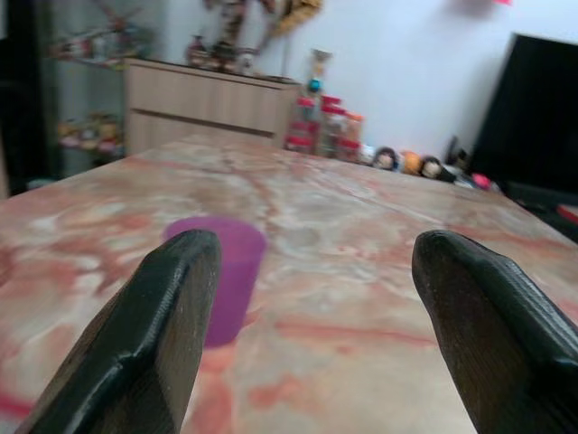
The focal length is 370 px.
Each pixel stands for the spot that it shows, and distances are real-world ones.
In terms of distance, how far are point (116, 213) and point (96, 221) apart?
0.110 feet

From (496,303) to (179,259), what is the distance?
63 millimetres

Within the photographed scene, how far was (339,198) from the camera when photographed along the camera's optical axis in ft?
2.27

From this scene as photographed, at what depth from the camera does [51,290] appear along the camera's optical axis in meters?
0.30

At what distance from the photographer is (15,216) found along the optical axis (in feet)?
1.36

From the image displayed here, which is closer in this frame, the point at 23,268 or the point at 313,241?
the point at 23,268

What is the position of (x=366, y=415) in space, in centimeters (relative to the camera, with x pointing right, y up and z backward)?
(5.0, -13.4, -24.5)

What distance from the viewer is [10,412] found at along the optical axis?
21.1cm

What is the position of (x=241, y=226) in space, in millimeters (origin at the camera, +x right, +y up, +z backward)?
(-41, -8, -293)

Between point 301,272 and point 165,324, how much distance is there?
34.9cm

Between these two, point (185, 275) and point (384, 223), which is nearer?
point (185, 275)

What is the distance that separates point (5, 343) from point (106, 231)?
182 mm

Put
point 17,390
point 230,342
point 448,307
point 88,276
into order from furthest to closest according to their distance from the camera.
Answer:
point 88,276 > point 230,342 > point 17,390 > point 448,307

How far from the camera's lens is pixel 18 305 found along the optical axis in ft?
0.93

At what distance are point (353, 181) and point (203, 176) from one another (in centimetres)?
34.5

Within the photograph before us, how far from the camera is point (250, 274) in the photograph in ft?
0.84

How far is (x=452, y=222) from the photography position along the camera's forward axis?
0.67 meters

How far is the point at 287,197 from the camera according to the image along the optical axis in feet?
2.11

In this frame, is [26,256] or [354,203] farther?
[354,203]

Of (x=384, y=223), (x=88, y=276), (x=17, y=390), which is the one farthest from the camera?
(x=384, y=223)

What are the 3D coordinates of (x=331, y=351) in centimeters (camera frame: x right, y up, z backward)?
(3.2, -11.0, -29.6)

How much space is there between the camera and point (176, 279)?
7.0 centimetres

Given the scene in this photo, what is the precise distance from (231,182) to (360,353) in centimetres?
44.6
